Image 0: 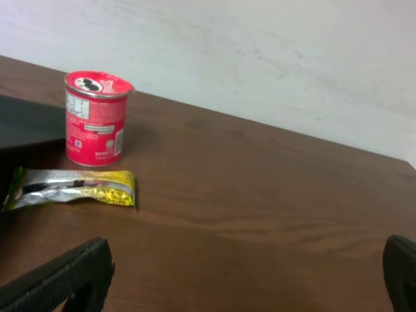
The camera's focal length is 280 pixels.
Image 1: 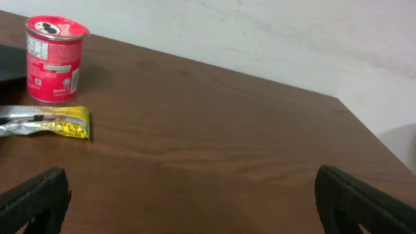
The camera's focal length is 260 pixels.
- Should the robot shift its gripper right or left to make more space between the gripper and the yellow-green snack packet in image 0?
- Right.
